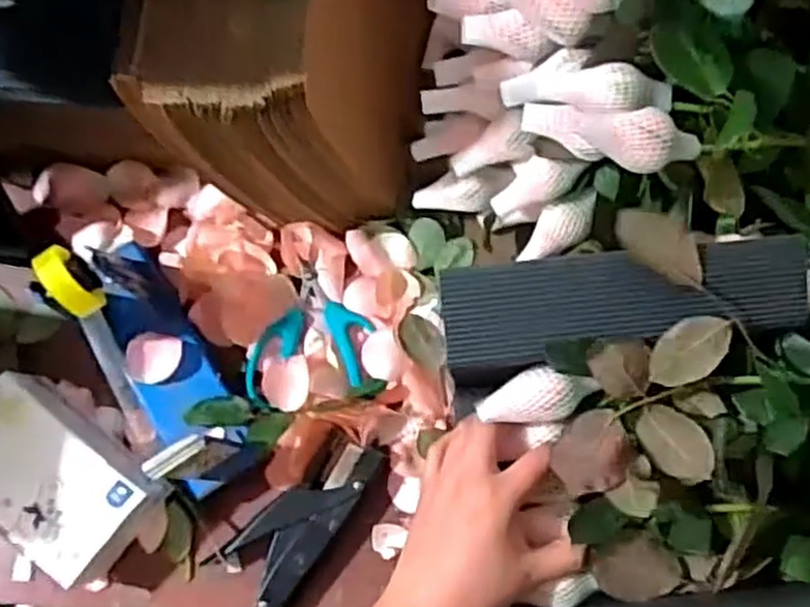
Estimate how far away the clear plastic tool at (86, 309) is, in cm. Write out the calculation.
Opposite edges: (37, 254), (154, 446)
Physical size parallel to the image plane ≈ 15.9 cm
Size in pixels = √((154 − 37)² + (446 − 254)²) = 225 px
Focal length ≈ 760 px
Depth = focal length × physical size / size in pixels = 760 × 15.9 / 225 = 53.7 cm
